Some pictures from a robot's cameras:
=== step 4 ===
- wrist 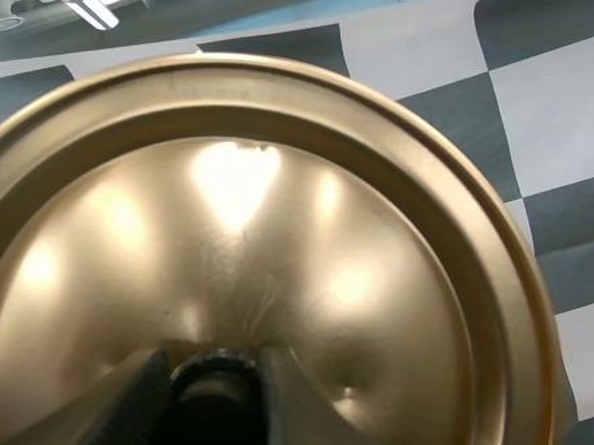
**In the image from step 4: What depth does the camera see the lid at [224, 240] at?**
14.9 cm, roughly.

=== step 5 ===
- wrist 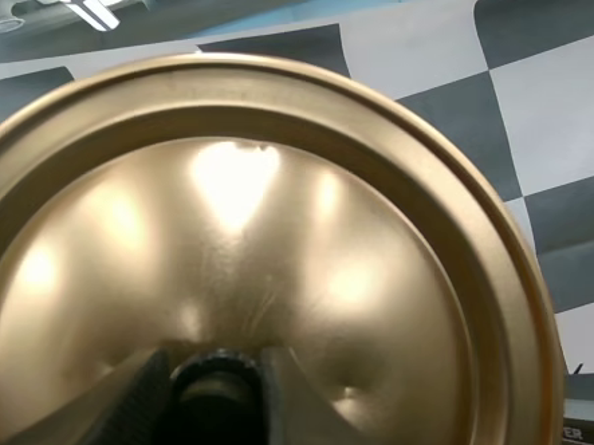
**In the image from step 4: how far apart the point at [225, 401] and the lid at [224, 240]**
5.2 cm

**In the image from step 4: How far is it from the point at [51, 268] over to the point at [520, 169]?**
It comes to 61.1 cm.

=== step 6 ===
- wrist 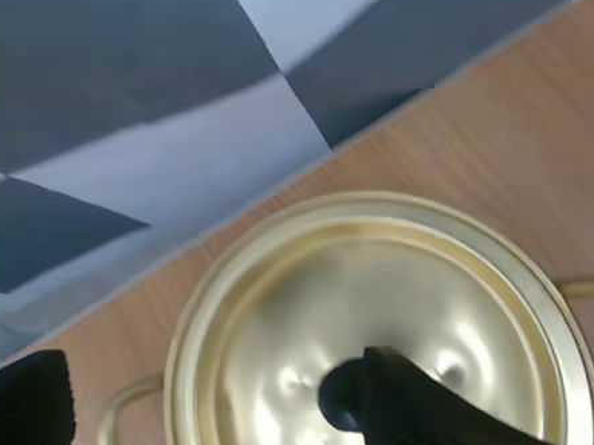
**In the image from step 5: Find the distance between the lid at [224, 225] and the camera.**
Looks like 14.7 cm.

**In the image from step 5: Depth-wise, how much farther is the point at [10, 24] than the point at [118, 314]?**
About 475.5 cm further away.

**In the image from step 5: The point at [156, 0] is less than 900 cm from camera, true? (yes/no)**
yes

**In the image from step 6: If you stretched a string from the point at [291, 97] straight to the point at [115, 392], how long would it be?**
About 21.4 cm.

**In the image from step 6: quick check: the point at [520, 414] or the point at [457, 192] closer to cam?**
Pretty sure it's the point at [520, 414].

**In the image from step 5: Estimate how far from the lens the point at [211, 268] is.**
It's roughly 14.6 cm from the lens.

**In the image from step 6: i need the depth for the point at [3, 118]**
I'd estimate 23.5 cm.

